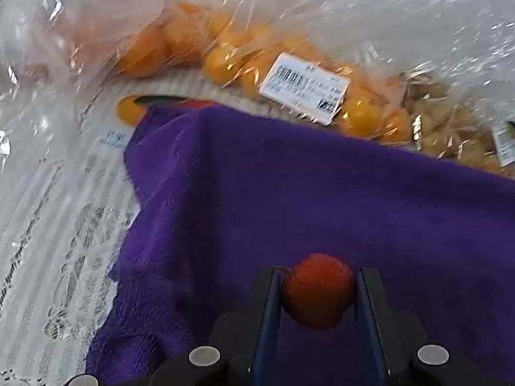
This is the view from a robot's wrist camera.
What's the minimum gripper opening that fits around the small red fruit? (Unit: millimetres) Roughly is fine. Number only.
21

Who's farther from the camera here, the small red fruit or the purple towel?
purple towel

